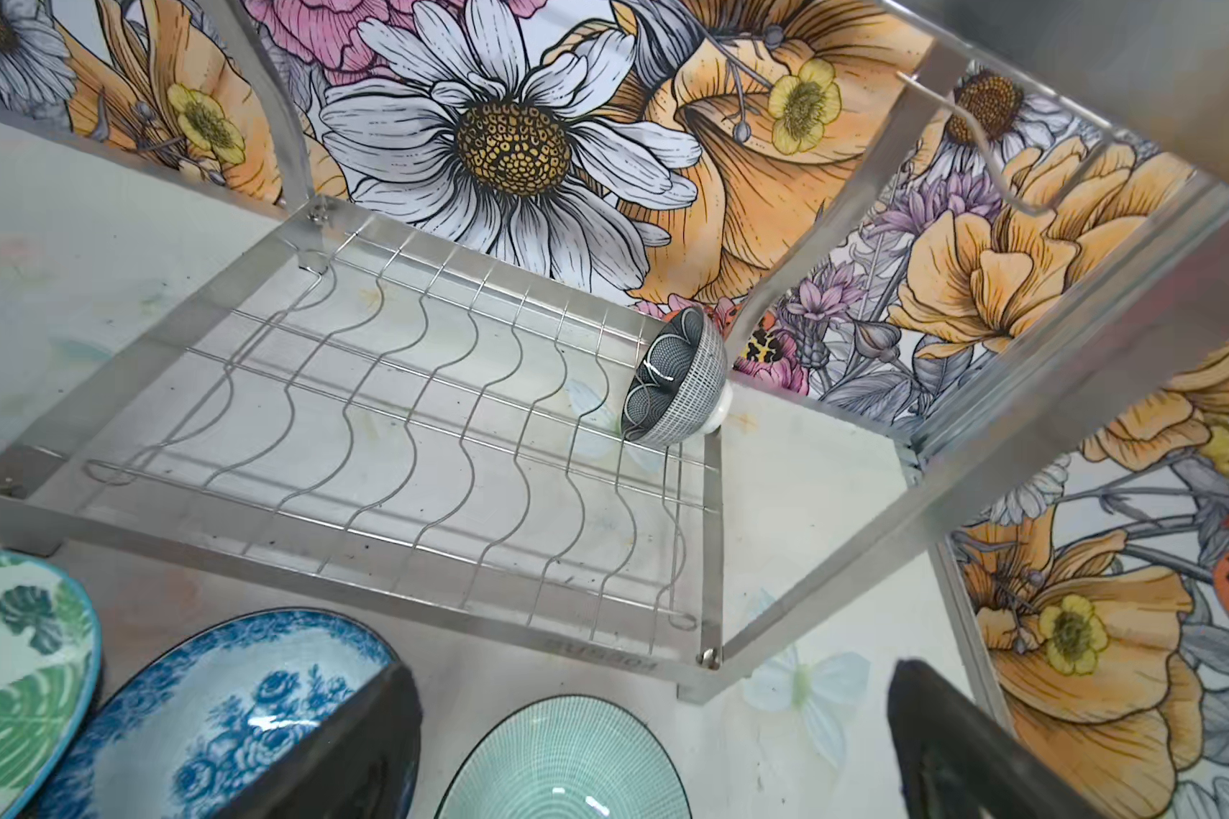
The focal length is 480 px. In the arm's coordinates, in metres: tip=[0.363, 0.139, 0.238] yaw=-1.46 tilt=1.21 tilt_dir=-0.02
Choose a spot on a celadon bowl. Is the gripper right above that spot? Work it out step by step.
Celadon bowl: pixel (567, 763)
Where the gripper would land: (516, 795)
Offset right in the image: about 0.023 m
Offset up in the image: about 0.013 m
Image right, in the arm's axes = (cos(yaw), sin(yaw)) = (cos(-1.46), sin(-1.46)) = (0.111, -0.994)
Image up, in the arm's axes = (-sin(yaw), cos(yaw)) = (0.994, 0.111)
Move = offset right * image right + offset up * image up = 0.023 * (0.111, -0.994) + 0.013 * (0.994, 0.111) = (0.015, -0.021) m
Target = tip + move = (0.363, 0.139) + (0.015, -0.021) = (0.378, 0.118) m
Length of the move = sqrt(0.015^2 + (-0.021)^2) = 0.026 m
Lined up (within 0.02 m)? 0.026 >= 0.02, so no
